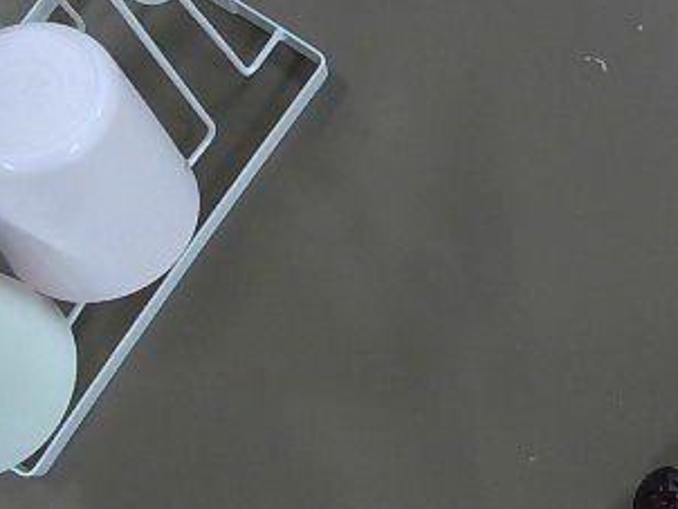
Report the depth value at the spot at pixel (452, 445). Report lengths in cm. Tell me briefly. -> Looks like 44.7cm.
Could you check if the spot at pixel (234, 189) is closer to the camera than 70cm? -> yes
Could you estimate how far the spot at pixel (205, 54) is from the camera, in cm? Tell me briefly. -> It's roughly 49.6cm from the lens.
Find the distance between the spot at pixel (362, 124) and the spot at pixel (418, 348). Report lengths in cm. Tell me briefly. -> Just about 10.7cm.
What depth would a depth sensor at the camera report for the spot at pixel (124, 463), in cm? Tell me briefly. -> The depth is 45.6cm.
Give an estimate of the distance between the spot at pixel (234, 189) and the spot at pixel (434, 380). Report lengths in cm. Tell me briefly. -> Around 12.4cm.
